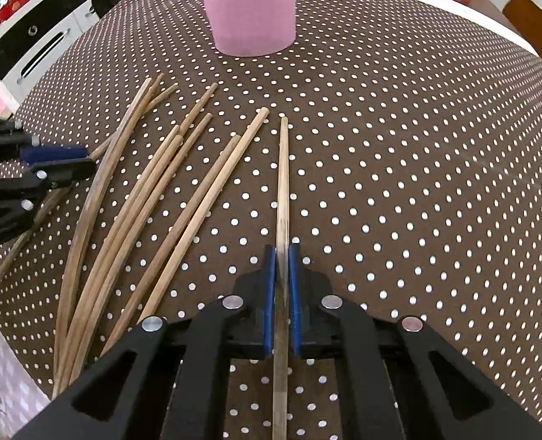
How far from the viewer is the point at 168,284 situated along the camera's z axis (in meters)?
0.132

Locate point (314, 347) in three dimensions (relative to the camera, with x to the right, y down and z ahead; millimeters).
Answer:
(12, 37, 68)

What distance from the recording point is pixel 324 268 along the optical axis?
5.06 inches

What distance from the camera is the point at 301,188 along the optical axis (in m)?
0.145

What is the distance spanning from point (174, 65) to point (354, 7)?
0.746 ft

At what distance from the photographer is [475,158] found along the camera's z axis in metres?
0.143

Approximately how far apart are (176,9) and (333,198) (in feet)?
1.150

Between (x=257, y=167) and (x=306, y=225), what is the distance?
46 mm

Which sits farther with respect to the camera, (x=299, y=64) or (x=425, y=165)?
(x=299, y=64)

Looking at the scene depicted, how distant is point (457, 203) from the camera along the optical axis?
13.2 centimetres

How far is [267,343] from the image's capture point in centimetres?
6.9

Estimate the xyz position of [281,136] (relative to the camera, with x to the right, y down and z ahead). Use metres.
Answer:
(0.007, -0.052, 0.157)

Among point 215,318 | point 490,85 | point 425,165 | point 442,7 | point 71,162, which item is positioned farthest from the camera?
point 442,7

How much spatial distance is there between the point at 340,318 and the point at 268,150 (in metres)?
0.113

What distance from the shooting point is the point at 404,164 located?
146 mm

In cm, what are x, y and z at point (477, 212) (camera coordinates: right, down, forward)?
(13.2, 0.0, 12.8)

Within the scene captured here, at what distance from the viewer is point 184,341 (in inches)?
2.70

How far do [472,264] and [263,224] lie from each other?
0.127 metres

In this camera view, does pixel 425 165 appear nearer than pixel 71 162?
No

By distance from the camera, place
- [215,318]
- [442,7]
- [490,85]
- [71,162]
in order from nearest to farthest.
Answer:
[215,318] → [71,162] → [490,85] → [442,7]

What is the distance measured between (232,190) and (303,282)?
7.8 centimetres

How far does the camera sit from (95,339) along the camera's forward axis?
0.121 meters
